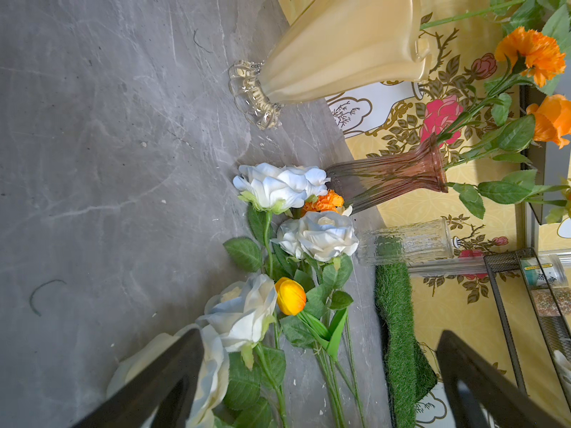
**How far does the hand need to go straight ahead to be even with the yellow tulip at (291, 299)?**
Something like 13.9 cm.

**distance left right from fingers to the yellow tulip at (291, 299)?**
Probably 2.8 cm left.

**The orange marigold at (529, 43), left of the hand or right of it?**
Should be right.

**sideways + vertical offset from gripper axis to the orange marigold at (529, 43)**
Shift 24.6 cm right and 12.2 cm up.

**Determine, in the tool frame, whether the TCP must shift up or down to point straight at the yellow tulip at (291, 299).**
Move down.

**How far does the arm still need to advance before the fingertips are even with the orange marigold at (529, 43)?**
Around 26.2 cm to go.

